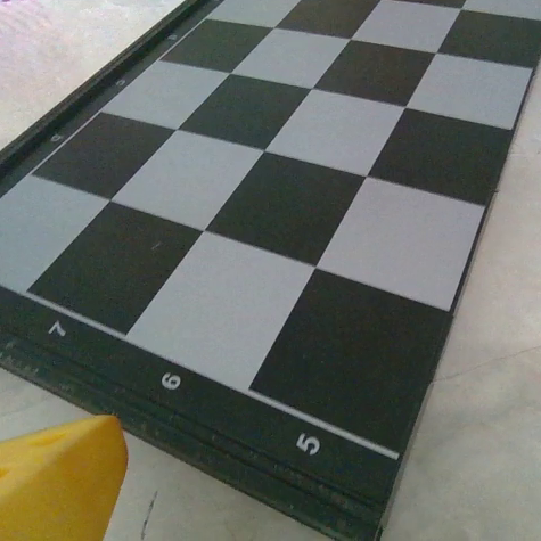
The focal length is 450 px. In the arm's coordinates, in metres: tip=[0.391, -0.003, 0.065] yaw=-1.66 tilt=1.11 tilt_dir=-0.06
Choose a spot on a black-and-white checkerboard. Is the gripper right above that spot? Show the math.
Black-and-white checkerboard: pixel (238, 242)
Going straight down, the gripper lands at: (348, 452)
Offset right in the picture ~ -0.033 m
Offset up in the picture ~ 0.062 m
Picture right, in the arm's axes = (cos(yaw), sin(yaw)) = (cos(-1.66), sin(-1.66)) = (-0.089, -0.996)
Picture up, in the arm's axes = (-sin(yaw), cos(yaw)) = (0.996, -0.089)
Move = offset right * picture right + offset up * picture up = -0.033 * (-0.089, -0.996) + 0.062 * (0.996, -0.089) = (0.065, 0.027) m
New position = tip + move = (0.391, -0.003) + (0.065, 0.027) = (0.456, 0.024) m
Distance to move = sqrt(0.065**2 + 0.027**2) = 0.070 m
Lined up (within 0.02 m)? 0.070 >= 0.02, so no
